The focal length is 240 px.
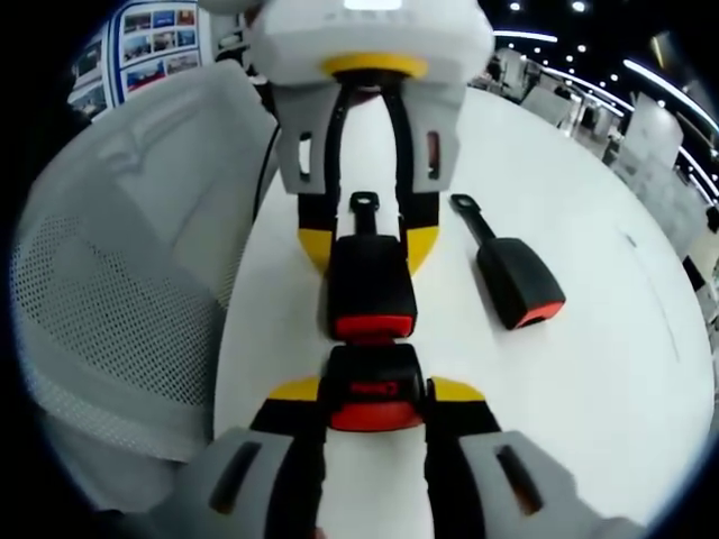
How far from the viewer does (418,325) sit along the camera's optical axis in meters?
0.152

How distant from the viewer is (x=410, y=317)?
0.126 meters

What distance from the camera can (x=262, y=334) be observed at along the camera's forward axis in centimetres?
14.7

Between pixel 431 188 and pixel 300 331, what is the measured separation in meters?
0.119

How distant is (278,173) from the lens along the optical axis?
10.84 inches

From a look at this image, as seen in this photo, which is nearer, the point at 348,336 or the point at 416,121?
the point at 416,121

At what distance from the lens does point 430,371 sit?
13.3cm

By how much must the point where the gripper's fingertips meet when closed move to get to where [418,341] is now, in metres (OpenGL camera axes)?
(0.029, 0.019, -0.020)

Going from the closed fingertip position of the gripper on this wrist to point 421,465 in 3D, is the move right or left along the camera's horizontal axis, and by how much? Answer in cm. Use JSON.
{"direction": "right", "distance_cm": 2.7}

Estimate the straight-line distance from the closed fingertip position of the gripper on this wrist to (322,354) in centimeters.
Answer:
3.6

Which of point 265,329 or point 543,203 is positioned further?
point 543,203

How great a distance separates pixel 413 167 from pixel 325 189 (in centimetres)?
4.8

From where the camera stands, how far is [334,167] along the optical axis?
0.383 feet

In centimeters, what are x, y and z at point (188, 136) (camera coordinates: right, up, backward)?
(-18.7, 14.5, -16.4)

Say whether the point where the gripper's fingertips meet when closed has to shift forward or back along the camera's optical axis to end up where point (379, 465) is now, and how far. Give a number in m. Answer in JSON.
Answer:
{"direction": "back", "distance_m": 0.027}

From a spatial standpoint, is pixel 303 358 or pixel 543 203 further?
pixel 543 203

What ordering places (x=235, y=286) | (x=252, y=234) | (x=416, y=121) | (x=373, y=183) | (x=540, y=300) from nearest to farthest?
(x=416, y=121) < (x=540, y=300) < (x=235, y=286) < (x=252, y=234) < (x=373, y=183)

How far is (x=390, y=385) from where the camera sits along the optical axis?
0.337 ft

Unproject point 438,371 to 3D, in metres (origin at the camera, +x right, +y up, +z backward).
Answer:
(0.044, -0.060, -0.133)

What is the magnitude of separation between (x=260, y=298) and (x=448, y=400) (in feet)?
0.468

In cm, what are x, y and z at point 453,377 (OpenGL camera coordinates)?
(5.3, -6.4, -13.0)

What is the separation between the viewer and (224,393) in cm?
11.9

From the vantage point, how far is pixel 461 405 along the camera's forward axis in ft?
0.246

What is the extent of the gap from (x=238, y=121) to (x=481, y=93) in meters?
1.482

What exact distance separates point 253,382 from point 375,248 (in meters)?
0.118

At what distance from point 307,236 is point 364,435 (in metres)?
0.121

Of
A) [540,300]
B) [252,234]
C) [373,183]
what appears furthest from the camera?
[373,183]
